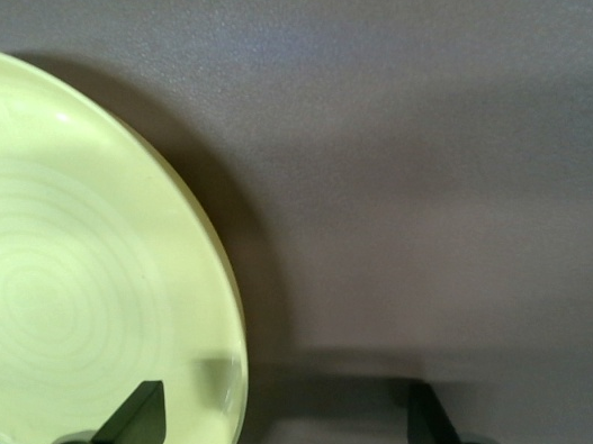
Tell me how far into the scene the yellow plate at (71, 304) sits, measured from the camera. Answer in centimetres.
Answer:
15.9 cm.
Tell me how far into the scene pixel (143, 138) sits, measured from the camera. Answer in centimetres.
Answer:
13.1 cm.
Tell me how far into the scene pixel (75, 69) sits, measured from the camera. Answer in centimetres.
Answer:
13.9 cm.
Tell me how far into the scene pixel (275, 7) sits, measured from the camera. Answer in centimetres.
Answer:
12.0 cm.
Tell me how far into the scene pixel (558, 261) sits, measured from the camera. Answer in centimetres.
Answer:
11.8 cm.
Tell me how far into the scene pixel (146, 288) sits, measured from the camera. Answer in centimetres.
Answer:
14.8 cm.
